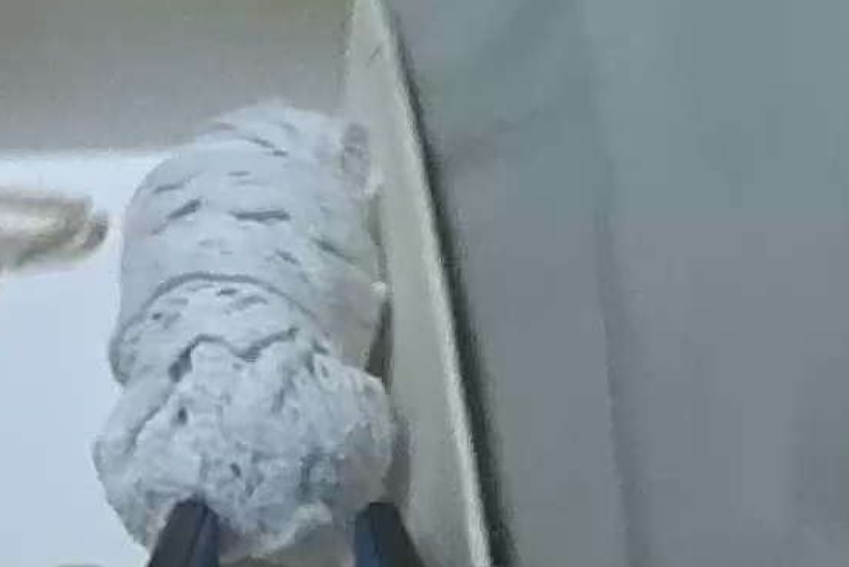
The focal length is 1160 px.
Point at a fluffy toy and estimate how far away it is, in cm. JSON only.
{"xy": [241, 317], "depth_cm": 15.4}
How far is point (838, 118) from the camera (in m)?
0.132
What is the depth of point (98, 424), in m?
0.208
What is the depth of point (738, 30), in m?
0.150
